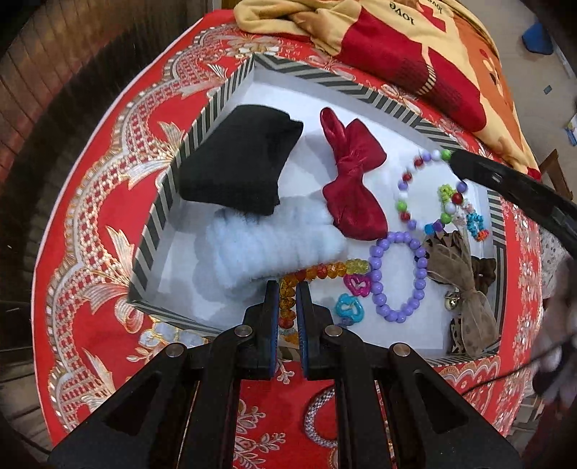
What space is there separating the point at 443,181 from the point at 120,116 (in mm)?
360

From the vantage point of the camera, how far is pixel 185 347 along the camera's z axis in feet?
0.219

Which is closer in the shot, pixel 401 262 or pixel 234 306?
pixel 234 306

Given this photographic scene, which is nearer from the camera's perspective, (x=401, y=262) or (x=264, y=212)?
(x=264, y=212)

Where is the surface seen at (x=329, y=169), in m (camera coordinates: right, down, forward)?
(0.036, -0.055, 0.174)

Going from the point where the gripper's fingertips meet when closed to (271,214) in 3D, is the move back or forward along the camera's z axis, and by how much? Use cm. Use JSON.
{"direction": "back", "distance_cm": 1.9}

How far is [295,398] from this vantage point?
128 millimetres

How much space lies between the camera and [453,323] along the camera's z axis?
15.6 cm

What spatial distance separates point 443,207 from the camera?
0.193m

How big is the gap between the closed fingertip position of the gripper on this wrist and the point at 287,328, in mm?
23

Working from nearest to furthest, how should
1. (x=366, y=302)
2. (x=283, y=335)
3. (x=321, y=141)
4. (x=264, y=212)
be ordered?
1. (x=264, y=212)
2. (x=283, y=335)
3. (x=366, y=302)
4. (x=321, y=141)

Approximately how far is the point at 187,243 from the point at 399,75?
32.7 cm

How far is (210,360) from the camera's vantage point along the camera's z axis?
0.061 m

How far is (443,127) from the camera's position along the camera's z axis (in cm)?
24.1

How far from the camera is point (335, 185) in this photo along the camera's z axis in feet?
0.446

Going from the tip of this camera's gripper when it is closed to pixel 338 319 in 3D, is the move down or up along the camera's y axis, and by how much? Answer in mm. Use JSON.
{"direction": "down", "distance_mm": 23}

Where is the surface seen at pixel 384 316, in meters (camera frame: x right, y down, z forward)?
(0.075, 0.061, 0.150)

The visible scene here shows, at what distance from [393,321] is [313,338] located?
111 millimetres

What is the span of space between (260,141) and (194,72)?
18.0 cm

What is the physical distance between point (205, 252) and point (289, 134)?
0.103 m

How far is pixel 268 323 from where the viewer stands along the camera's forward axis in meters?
0.084

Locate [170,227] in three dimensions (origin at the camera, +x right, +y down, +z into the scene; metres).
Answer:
(-0.074, -0.006, 0.130)

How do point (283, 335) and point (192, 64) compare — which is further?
point (192, 64)

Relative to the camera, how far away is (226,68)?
0.630ft

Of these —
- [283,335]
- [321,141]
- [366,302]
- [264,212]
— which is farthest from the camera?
[321,141]

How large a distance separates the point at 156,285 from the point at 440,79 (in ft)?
1.357

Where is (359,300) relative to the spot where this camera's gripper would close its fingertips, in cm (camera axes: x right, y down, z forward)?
(5.4, 1.2, 2.1)
